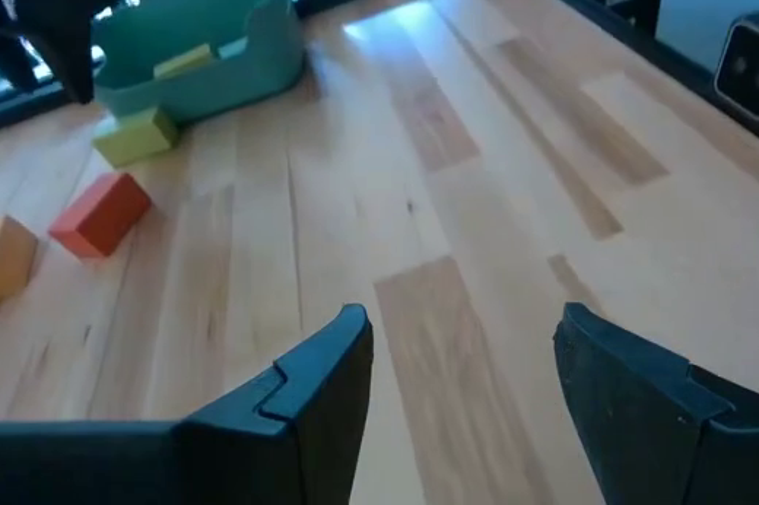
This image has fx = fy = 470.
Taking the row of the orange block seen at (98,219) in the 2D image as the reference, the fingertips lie below it.
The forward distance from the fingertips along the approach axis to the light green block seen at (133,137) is 327 mm.
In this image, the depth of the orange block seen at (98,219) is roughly 337 mm.
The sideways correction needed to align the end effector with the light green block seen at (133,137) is 265 mm to the left.
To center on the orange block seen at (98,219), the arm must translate left.
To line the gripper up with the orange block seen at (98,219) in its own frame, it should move 241 mm to the left and 41 mm down.
